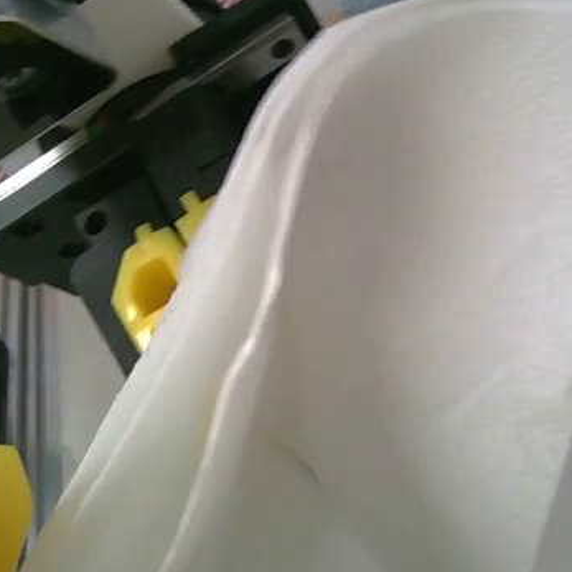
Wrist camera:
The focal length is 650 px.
**How far must I push the gripper forward so the fingertips line up with the napkin located at column 480, row 249? No need to be exact.**
0.02 meters.

**You're trying to reach the napkin located at column 480, row 249. Move left or right?**
Right.

